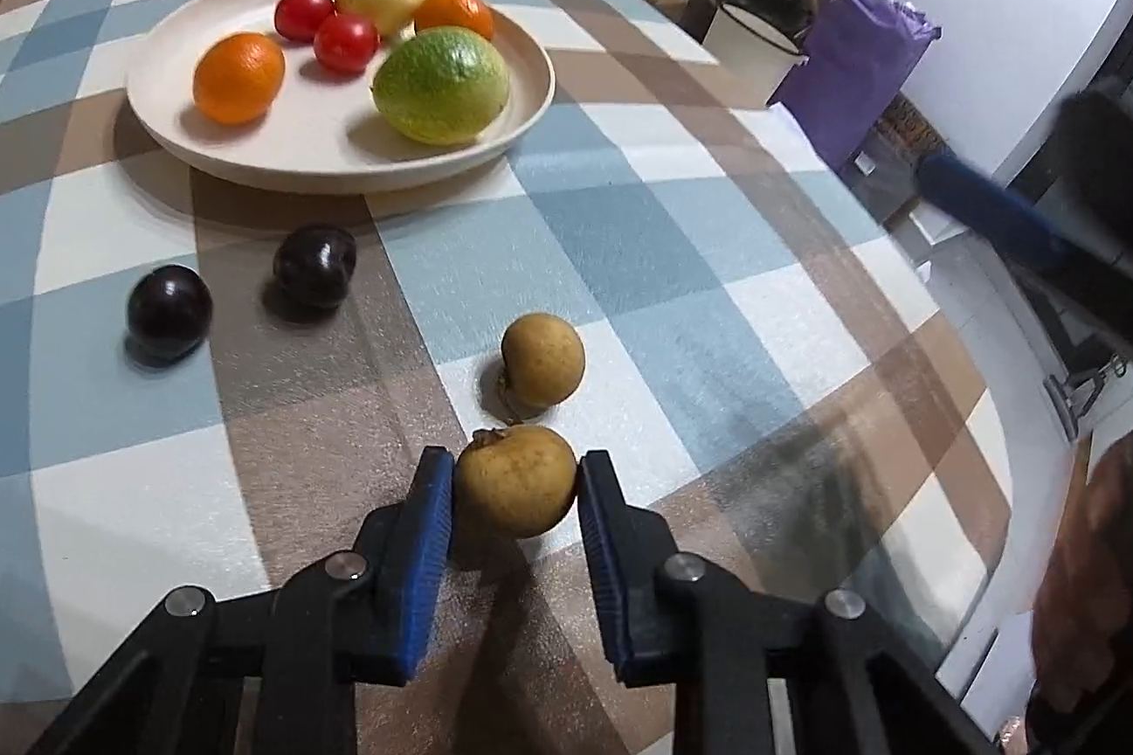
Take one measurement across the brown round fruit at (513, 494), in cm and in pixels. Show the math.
Physical size ≈ 2.5 cm
Opposite edges: (510, 536), (520, 426)
Size in the image = √((520 - 510)² + (536 - 426)²) = 110 px
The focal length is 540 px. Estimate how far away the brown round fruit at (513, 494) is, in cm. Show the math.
Distance from the camera = focal length · physical size / size in the image = 540 · 2.5 / 110 = 12.3 cm
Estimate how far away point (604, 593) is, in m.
0.085
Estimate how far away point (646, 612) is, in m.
0.072
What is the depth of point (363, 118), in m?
0.213
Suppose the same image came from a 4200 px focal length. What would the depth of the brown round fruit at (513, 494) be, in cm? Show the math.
Distance from the camera = focal length · physical size / size in the image = 4200 · 2.5 / 110 = 95.5 cm
